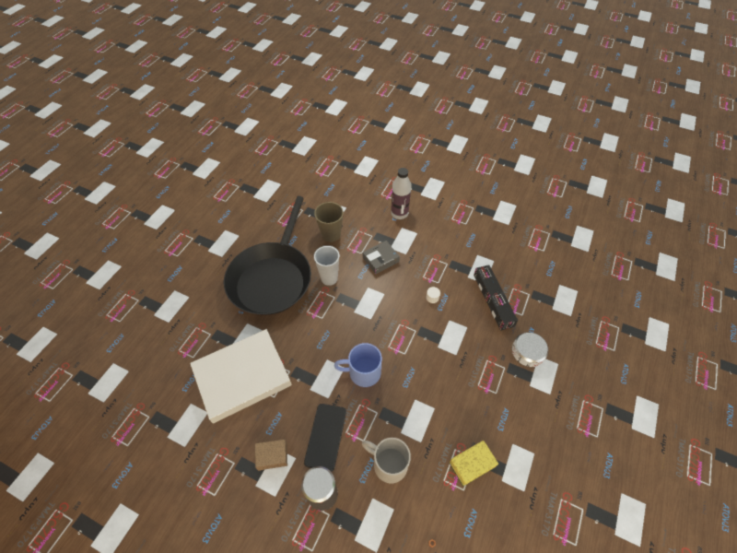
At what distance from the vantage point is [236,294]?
1.296 meters

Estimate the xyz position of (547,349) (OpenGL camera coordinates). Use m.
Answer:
(0.451, -0.184, -1.176)

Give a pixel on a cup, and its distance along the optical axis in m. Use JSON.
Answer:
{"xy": [329, 216], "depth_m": 1.407}

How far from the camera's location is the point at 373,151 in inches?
64.58

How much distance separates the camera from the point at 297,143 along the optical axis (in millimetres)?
1664

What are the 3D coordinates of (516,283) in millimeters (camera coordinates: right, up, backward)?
(421, -20, -1330)

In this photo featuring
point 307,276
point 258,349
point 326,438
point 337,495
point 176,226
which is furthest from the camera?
point 176,226

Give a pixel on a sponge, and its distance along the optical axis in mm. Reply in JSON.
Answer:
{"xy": [473, 463], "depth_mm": 1024}

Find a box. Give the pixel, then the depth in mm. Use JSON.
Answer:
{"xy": [380, 257], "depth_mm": 1346}

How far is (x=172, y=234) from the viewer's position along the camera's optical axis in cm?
142.9

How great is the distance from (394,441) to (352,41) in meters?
1.728

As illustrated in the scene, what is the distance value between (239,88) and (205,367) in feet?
3.932

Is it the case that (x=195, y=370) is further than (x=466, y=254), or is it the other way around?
(x=466, y=254)

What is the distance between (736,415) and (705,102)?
1279mm

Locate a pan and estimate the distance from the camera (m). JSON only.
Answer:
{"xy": [269, 274], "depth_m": 1.342}

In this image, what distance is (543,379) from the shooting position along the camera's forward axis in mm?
1169

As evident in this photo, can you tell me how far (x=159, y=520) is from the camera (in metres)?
0.991

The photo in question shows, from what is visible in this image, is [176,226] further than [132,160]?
No

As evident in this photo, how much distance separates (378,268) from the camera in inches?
52.37

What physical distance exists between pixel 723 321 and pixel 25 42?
2.805m

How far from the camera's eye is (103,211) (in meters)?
1.481
